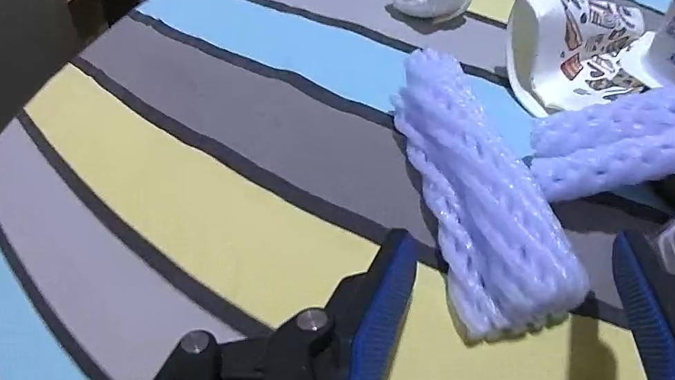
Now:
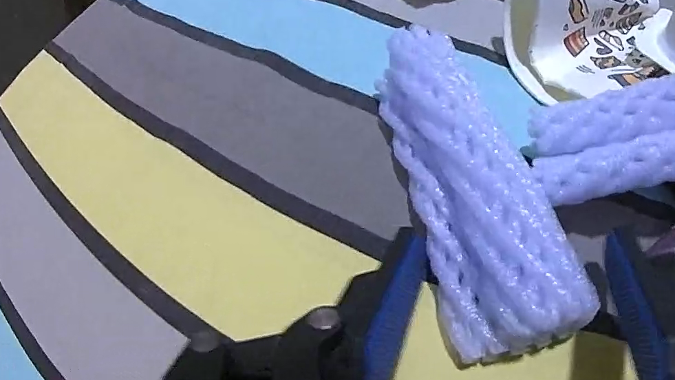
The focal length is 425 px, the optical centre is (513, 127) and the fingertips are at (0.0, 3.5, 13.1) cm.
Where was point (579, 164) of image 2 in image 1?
[570, 162]
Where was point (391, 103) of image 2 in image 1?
[407, 115]
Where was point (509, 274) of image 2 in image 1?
[514, 253]
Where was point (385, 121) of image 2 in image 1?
[400, 132]
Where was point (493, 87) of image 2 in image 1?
[498, 105]
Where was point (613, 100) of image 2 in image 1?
[601, 111]
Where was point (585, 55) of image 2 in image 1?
[581, 78]
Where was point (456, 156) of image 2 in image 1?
[467, 157]
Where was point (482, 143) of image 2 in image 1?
[489, 147]
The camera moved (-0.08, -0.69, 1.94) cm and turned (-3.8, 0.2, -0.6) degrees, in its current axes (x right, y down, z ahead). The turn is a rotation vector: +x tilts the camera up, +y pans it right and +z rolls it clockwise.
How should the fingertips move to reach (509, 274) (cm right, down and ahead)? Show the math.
Match in image 1: (514, 253)
Lens distortion: small
Without the rotation = (514, 253) rotated by (3.8, -0.2, 0.6) degrees = (511, 223)
Shift in y = 223 - 274 = -51 px
Pixels from centre = 223 - 127 = 96 px
Depth = (focal length * move down - pixels from centre * move ahead) / shift = (425 * (-0.69) - 96 * 1.94) / (-51) = (-293.25 - 186.24) / (-51) = -479.49 / (-51) = 9.4 cm
Right of the camera ≈ -0.1 cm
Down from the camera ≈ 3.4 cm
From the fingertips = (right, down, depth) - fingertips = (-0.1, 3.4, 9.4) - (0.0, 3.5, 13.1) = (-0.1, -0.1, -3.7) cm
Between the fingers? maybe
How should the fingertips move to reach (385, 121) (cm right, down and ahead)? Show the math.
Match in image 1: (400, 132)
Lens distortion: small
Without the rotation = (400, 132) rotated by (3.8, -0.2, 0.6) degrees = (398, 103)
Shift in y = 103 - 121 = -18 px
Pixels from centre = 103 - 127 = -24 px
Depth = (focal length * move down - pixels from centre * move ahead) / shift = (425 * (-0.69) - (-24) * 1.94) / (-18) = (-293.25 - (-46.56)) / (-18) = -246.69 / (-18) = 13.7 cm
Right of the camera = (x - centre x) * depth / focal length = (385 - 513) * 13.7 / 425 = -4.1 cm
Down from the camera = (y - centre y) * depth / focal length = (121 - 127) * 13.7 / 425 = -0.2 cm
From the fingertips = (right, down, depth) - fingertips = (-4.1, -0.2, 13.7) - (0.0, 3.5, 13.1) = (-4.1, -3.7, 0.6) cm
Between the fingers? no
